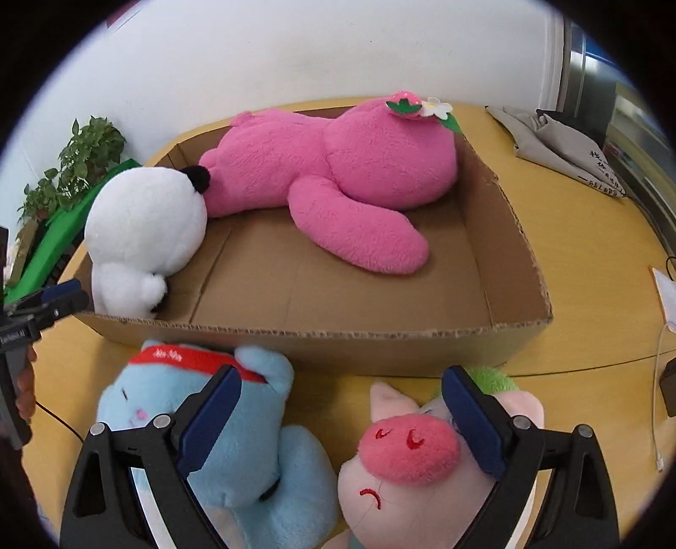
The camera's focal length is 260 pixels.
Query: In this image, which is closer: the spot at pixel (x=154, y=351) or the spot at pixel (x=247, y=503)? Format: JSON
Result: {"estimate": "spot at pixel (x=247, y=503)"}
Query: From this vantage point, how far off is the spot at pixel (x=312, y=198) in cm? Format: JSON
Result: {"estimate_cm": 21.7}
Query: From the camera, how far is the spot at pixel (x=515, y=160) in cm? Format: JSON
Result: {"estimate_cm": 34.6}
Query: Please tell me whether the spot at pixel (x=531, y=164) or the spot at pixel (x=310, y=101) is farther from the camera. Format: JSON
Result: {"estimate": "spot at pixel (x=310, y=101)"}
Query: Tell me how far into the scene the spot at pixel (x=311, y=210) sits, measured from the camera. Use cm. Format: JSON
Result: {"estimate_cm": 21.7}
